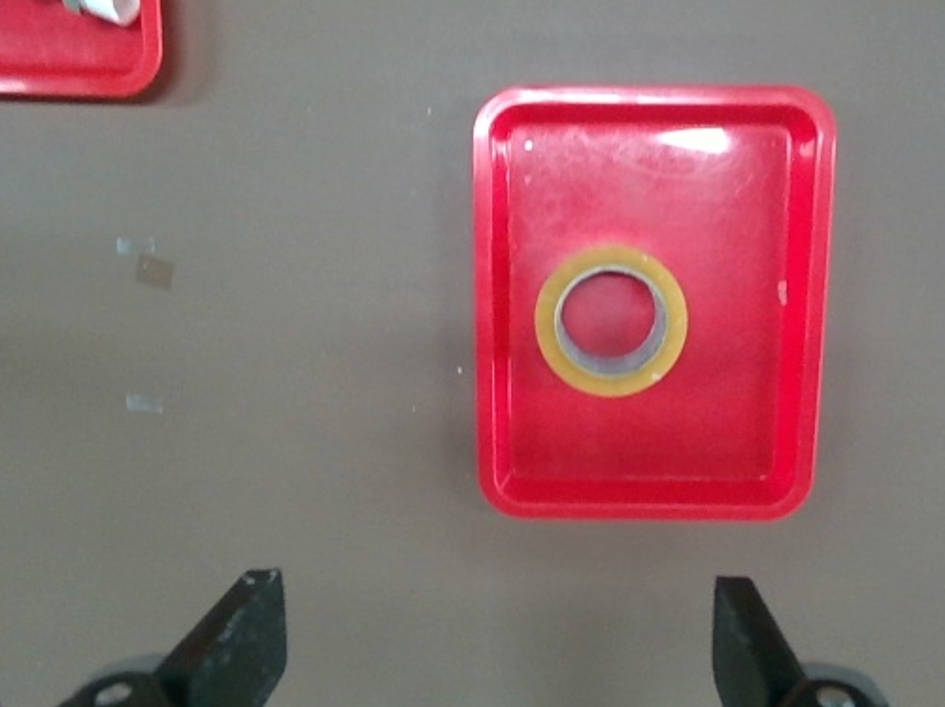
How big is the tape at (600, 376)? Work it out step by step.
Actual size ≈ 11.5 cm
Opposite edges: (536, 321), (687, 321)
Size in the image = 687 - 536 = 151 px
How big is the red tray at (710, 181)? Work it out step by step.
Actual size ≈ 32.8 cm
Opposite edges: (654, 89), (654, 517)
Size in the image = 517 - 89 = 428 px
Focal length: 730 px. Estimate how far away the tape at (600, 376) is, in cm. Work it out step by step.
Depth = focal length · actual size / size in the image = 730 · 11.5 / 151 = 55.6 cm
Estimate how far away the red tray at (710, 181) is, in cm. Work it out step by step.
Depth = focal length · actual size / size in the image = 730 · 32.8 / 428 = 55.9 cm
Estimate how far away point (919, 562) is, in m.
0.612
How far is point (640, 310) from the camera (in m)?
0.582
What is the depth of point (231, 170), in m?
0.572
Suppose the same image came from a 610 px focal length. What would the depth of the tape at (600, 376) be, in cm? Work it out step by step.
Depth = focal length · actual size / size in the image = 610 · 11.5 / 151 = 46.5 cm
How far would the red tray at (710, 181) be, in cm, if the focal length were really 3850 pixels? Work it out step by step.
Depth = focal length · actual size / size in the image = 3850 · 32.8 / 428 = 295.0 cm
